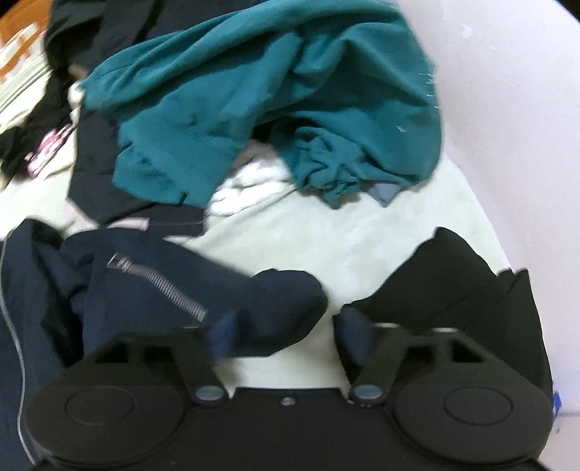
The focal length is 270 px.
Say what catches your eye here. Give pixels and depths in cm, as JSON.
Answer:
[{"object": "black garment", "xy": [460, 286], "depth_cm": 25.1}, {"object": "teal garment", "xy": [261, 91], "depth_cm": 28.6}]

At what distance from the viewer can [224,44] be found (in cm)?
25.0

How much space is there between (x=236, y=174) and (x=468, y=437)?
378mm

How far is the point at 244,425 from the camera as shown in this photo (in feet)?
0.152

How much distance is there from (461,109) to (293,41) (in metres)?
0.430

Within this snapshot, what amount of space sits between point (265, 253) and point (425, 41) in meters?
0.617

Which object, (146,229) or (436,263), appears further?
(146,229)

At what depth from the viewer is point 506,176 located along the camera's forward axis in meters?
0.415

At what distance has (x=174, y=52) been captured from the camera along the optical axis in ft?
0.829

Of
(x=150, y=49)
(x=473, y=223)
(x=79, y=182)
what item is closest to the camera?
(x=150, y=49)

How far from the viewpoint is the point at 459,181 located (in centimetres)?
45.3

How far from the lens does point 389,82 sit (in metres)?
0.286

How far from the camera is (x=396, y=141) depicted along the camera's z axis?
35.8 centimetres

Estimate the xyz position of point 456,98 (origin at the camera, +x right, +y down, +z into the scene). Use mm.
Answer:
(367, -336, 450)

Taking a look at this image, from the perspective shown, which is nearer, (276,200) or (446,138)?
(276,200)

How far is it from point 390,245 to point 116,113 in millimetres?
464

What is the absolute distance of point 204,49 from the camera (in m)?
0.252

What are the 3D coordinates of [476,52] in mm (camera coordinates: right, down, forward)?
(381, -406, 344)
